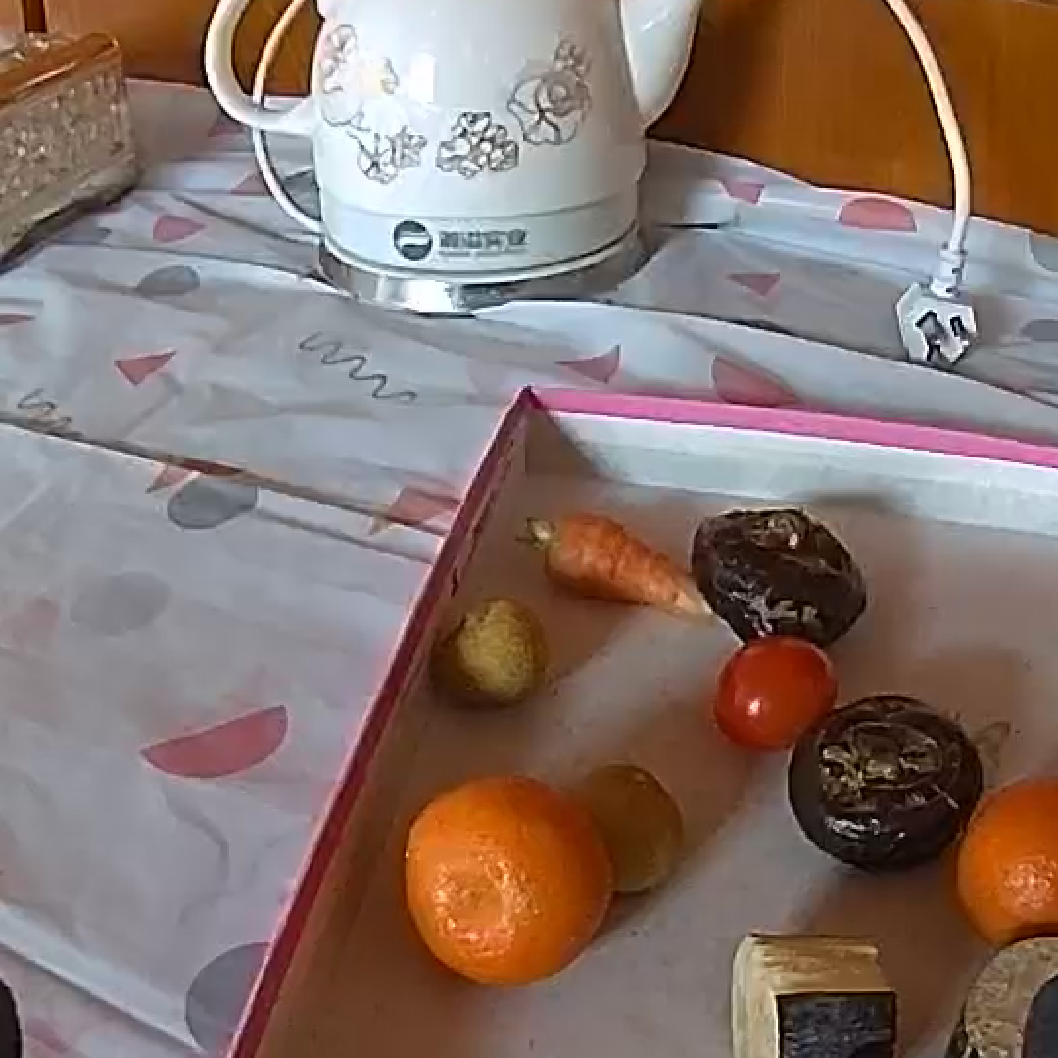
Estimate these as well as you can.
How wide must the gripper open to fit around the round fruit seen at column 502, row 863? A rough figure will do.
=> It's about 39 mm across.
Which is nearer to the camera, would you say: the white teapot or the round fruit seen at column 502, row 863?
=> Pretty sure it's the round fruit.
